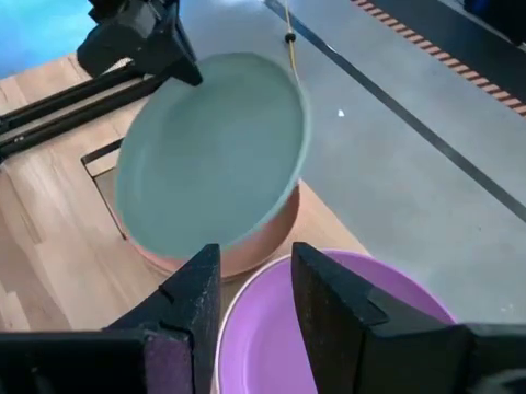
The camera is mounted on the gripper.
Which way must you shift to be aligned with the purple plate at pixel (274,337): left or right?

right

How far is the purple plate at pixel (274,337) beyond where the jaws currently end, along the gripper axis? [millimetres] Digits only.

139

